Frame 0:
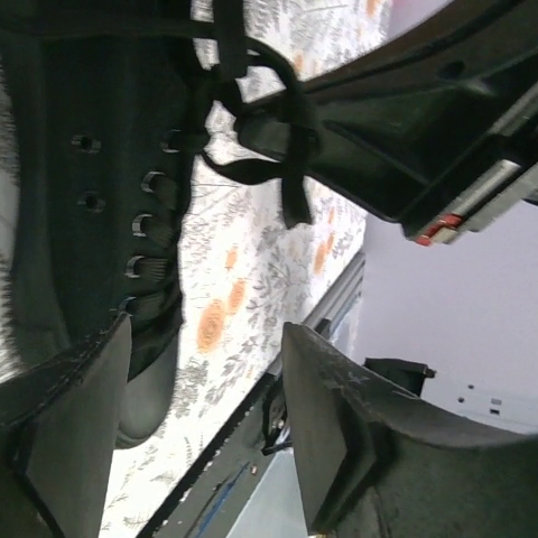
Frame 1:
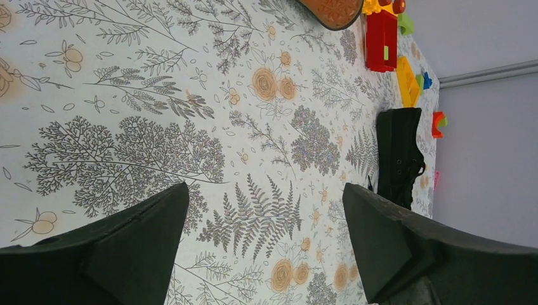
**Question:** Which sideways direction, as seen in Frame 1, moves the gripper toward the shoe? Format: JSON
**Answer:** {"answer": "right"}

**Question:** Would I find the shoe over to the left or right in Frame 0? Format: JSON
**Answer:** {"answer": "left"}

